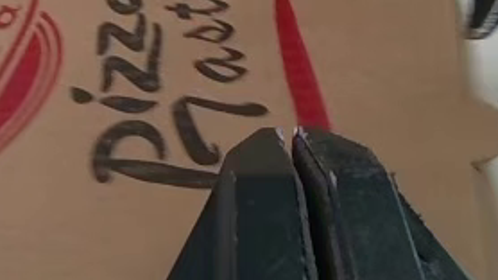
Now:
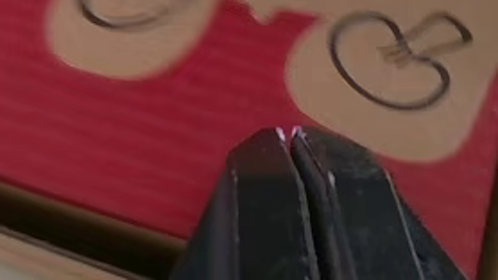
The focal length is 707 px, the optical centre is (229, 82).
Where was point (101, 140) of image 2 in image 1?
out of view
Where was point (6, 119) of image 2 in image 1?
out of view
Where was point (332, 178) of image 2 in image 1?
on the gripper
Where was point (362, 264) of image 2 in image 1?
on the gripper
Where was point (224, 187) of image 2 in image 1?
on the gripper
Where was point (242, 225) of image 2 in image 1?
on the gripper
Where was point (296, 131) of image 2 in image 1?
on the gripper
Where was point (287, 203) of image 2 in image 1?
on the gripper
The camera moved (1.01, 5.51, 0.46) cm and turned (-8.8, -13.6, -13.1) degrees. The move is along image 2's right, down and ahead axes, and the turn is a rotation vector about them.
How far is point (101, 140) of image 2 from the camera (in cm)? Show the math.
Match in image 1: out of view, so can't triangulate
Depth ≈ 11.0 cm
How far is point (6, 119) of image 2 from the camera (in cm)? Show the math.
Match in image 1: out of view, so can't triangulate
Depth ≈ 11.3 cm
